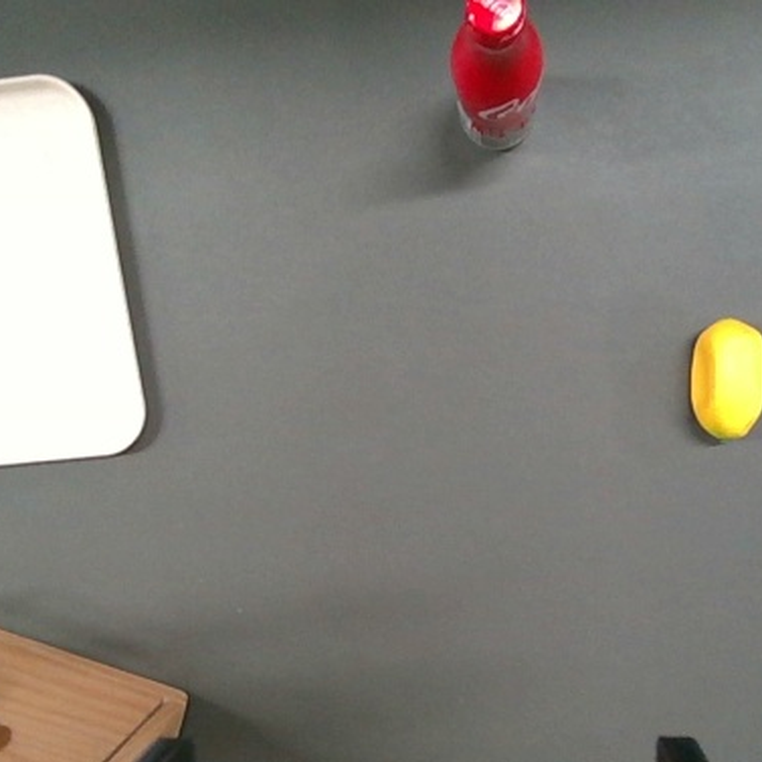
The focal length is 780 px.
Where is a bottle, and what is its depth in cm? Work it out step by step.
Position in the image: (500, 61)
Opposite edges: (451, 74), (542, 74)
Size in pixels = 542 - 451 = 91 px
Physical size ~ 4.8 cm
Distance from the camera = focal length * physical size / size in pixels = 780 * 4.8 / 91 = 41.1 cm
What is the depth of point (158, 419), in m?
0.573
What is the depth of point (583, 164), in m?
0.531
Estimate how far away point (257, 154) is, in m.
0.535
